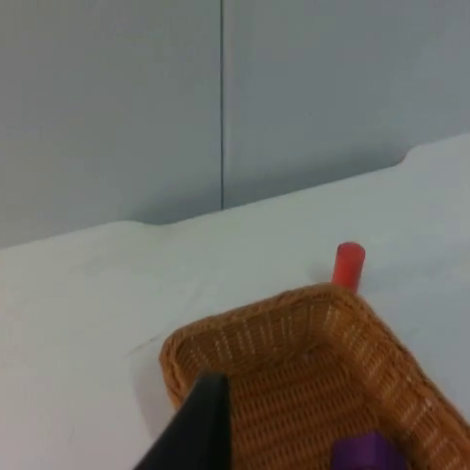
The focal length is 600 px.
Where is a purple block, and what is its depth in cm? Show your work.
Pixel: (370, 450)
Opposite edges: (332, 450), (397, 450)
Apparent size = 397 - 332 = 65 px
True size ≈ 5.3 cm
Depth = focal length · true size / apparent size = 600 · 5.3 / 65 = 48.9 cm
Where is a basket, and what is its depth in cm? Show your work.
Pixel: (320, 372)
Opposite edges: (332, 285), (332, 444)
Apparent size = 444 - 285 = 159 px
True size ≈ 14.6 cm
Depth = focal length · true size / apparent size = 600 · 14.6 / 159 = 55.1 cm
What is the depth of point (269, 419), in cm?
54.0
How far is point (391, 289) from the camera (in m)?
0.67
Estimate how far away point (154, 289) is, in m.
0.67
